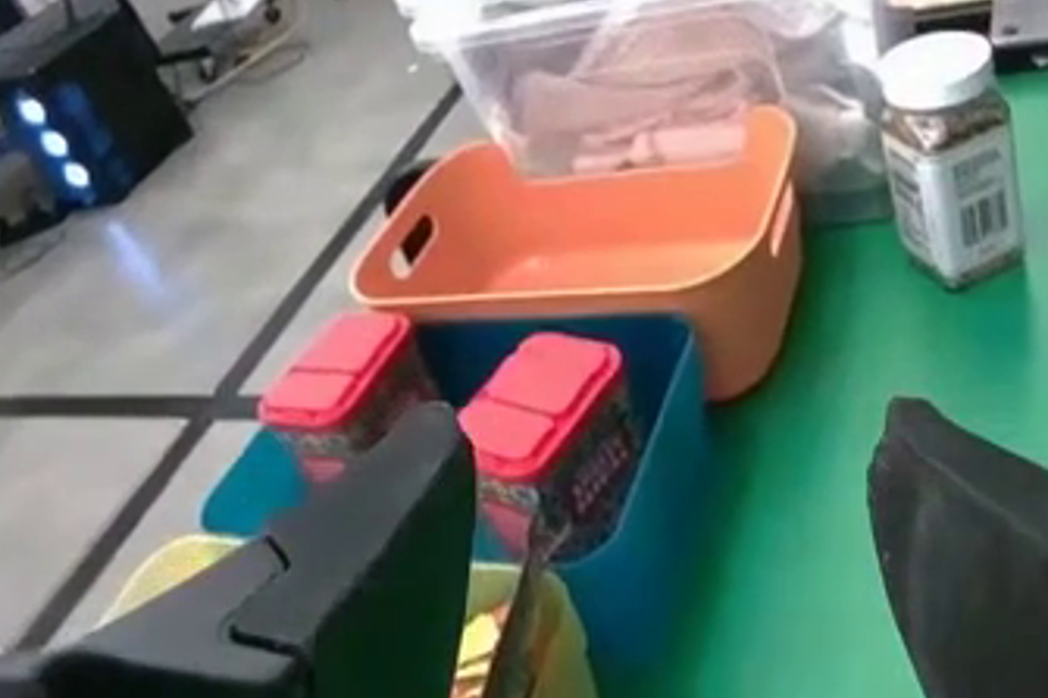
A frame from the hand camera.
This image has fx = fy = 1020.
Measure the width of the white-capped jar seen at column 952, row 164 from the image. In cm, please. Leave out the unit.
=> 5.3
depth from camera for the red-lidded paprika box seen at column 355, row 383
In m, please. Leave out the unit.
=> 0.418
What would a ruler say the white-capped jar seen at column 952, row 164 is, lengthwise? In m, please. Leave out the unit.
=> 0.114
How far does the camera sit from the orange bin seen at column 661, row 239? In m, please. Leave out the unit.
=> 0.552
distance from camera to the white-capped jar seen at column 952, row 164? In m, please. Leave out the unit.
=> 0.428
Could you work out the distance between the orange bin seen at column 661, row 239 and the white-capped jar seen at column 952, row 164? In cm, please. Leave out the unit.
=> 17.0
